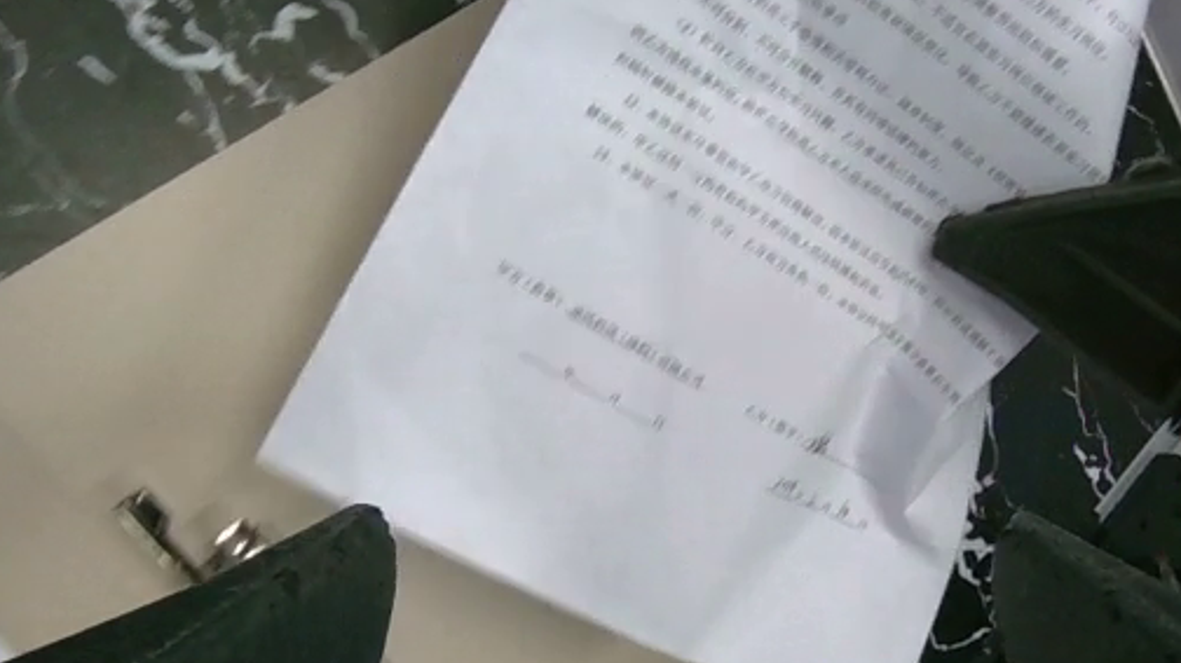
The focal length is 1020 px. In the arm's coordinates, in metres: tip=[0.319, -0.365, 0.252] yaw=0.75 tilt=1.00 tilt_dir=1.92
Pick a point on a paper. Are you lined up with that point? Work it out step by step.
Paper: pixel (659, 359)
Where the gripper would land if it went straight down: (409, 474)
Gap right in the picture ≈ 0.062 m
Gap up in the picture ≈ 0.031 m
Picture right, in the arm's axes = (cos(yaw), sin(yaw)) = (cos(0.75), sin(0.75)) = (0.732, 0.682)
Picture up, in the arm's axes = (-sin(yaw), cos(yaw)) = (-0.682, 0.732)
Move = gap right × picture right + gap up × picture up = 0.062 × (0.732, 0.682) + 0.031 × (-0.682, 0.732) = (0.024, 0.065) m
Goal = tip + move = (0.319, -0.365) + (0.024, 0.065) = (0.343, -0.300) m
Distance to move = √(0.024² + 0.065²) = 0.069 m
Lined up (within 0.02 m)? 0.069 ≥ 0.02, so no
